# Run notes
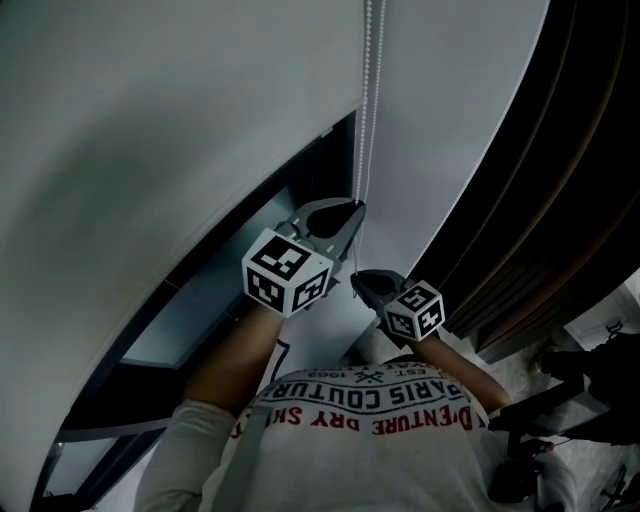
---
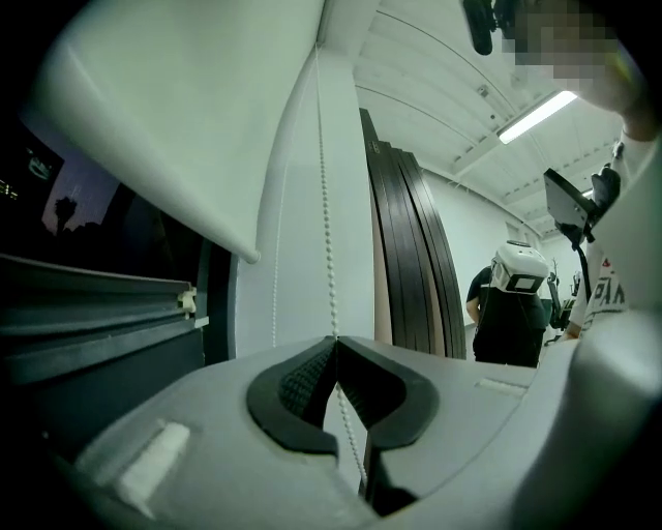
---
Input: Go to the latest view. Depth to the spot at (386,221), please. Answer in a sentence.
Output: It's 39.0 cm away.
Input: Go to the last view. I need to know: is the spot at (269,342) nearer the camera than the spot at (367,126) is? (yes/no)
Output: Yes
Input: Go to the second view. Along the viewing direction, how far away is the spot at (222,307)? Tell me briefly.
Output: About 20.5 cm from the camera.
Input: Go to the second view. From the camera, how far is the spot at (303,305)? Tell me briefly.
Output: 26.3 cm.
